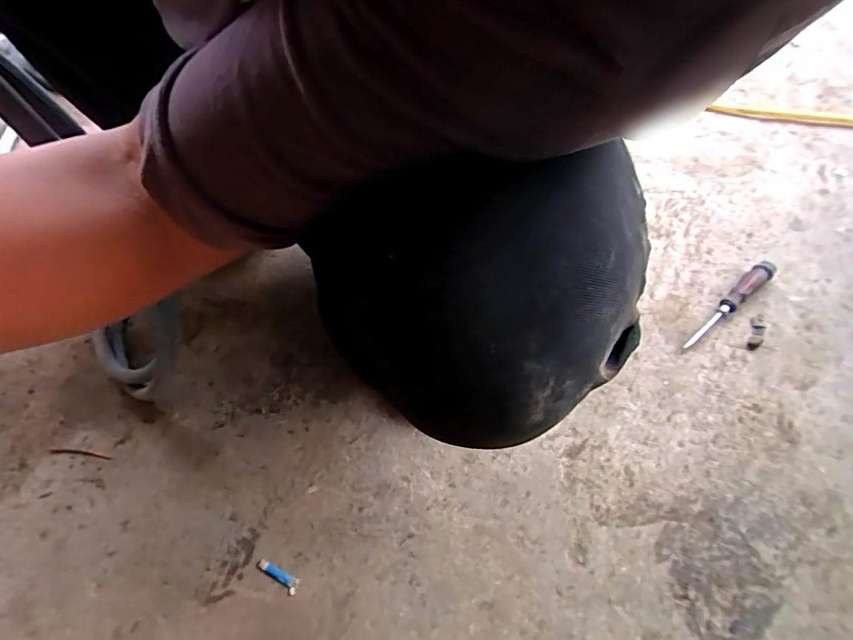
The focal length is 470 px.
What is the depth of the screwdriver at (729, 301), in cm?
61.3
